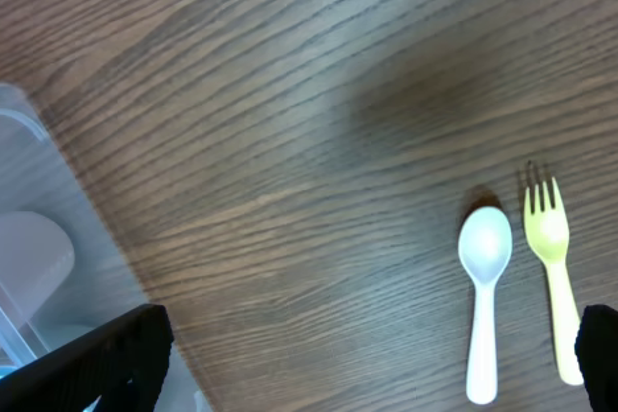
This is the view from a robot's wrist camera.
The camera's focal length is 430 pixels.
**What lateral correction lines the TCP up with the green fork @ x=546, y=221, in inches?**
right 4.2

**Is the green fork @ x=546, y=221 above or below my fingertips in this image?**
above

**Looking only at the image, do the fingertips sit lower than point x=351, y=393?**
no

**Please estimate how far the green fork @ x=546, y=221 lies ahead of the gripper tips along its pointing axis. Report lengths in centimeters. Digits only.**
15.2

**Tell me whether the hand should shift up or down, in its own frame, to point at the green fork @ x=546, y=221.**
down

